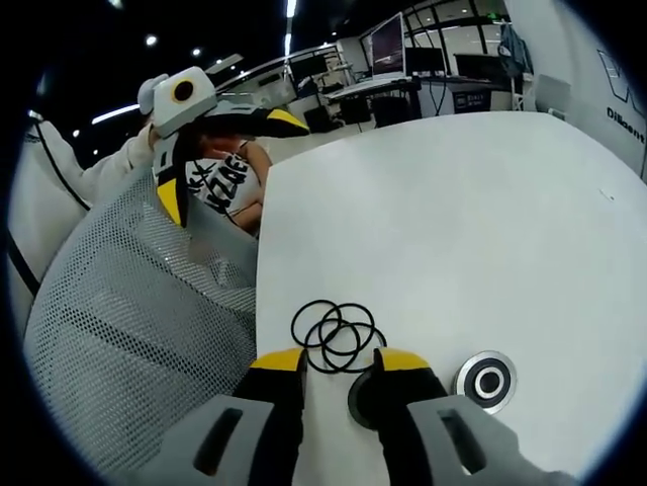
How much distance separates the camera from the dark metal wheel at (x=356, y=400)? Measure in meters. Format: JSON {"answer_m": 0.099}
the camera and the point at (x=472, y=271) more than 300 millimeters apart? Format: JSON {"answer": false}
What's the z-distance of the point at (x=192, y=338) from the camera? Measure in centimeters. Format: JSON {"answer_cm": 16.0}
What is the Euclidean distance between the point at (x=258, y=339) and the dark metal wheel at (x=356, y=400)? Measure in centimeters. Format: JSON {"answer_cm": 10.5}
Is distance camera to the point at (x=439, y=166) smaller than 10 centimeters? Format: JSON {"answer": false}
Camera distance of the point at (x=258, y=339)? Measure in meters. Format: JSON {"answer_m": 0.168}
